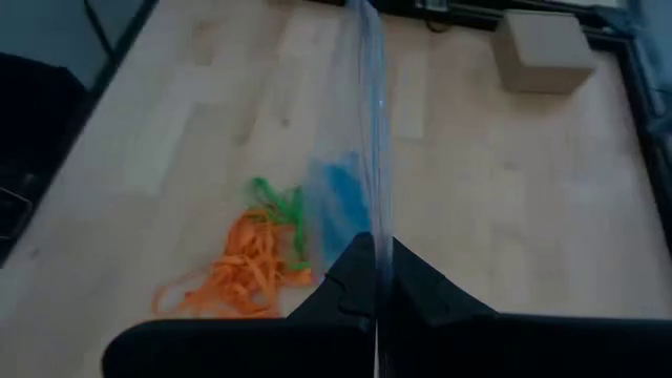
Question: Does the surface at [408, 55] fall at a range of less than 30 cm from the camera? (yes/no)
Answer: no

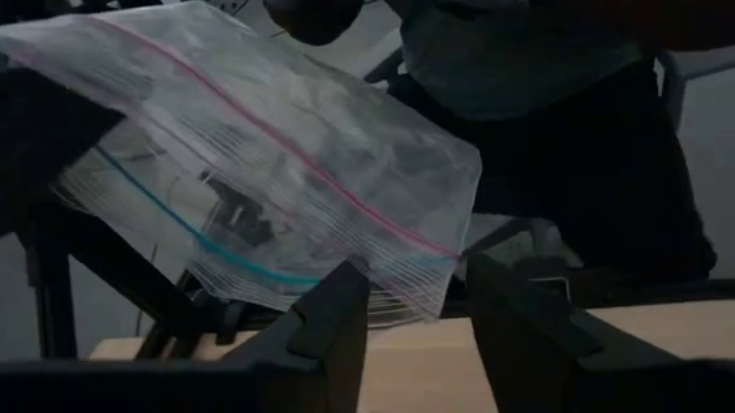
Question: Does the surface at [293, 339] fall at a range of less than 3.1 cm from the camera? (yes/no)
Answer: no

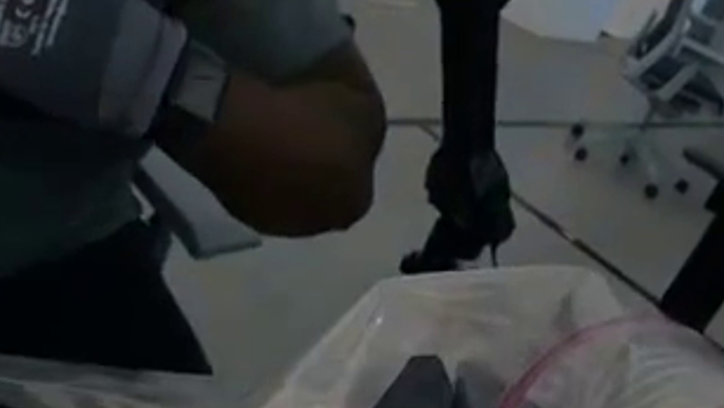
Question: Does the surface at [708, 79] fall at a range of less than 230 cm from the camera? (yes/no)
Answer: no

